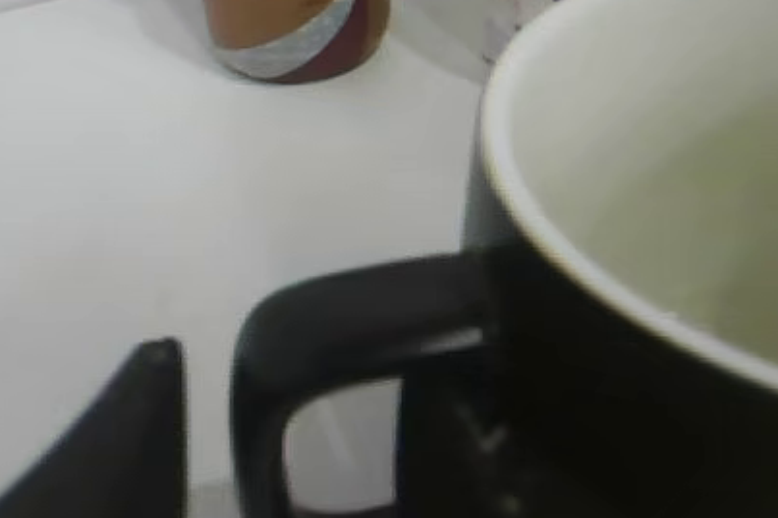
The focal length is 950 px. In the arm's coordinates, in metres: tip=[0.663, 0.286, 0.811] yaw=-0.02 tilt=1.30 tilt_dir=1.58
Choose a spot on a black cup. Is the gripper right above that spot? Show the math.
Black cup: pixel (620, 482)
Where the gripper would land: (288, 436)
Offset right in the picture ≈ 0.032 m
Offset up in the picture ≈ -0.024 m
Picture right, in the arm's axes = (cos(yaw), sin(yaw)) = (cos(-0.02), sin(-0.02)) = (1.000, -0.020)
Picture up, in the arm's axes = (-sin(yaw), cos(yaw)) = (0.020, 1.000)
Move = offset right × picture right + offset up × picture up = 0.032 × (1.000, -0.020) + (-0.024) × (0.020, 1.000) = (0.032, -0.025) m
Target = tip + move = (0.663, 0.286) + (0.032, -0.025) = (0.695, 0.261) m
Length of the move = √(0.032² + (-0.025)²) = 0.041 m
Lined up (within 0.02 m)? 0.041 ≥ 0.02, so no
